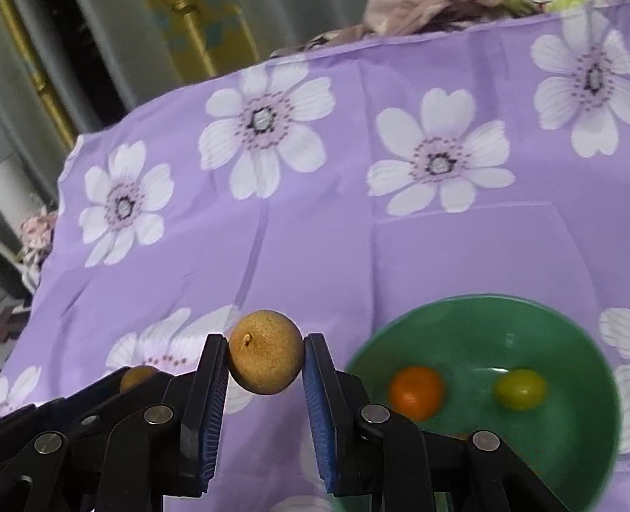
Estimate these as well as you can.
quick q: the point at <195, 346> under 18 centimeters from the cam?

No.

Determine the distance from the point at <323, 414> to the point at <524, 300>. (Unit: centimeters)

Estimated: 22.9 centimeters.

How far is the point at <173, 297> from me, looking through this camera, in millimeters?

488 millimeters or so.

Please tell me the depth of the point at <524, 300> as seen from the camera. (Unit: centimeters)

Around 24.9 centimeters.

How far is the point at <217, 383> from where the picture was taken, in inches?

Looks like 3.7 inches.

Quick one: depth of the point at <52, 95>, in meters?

Estimated at 0.879 meters.

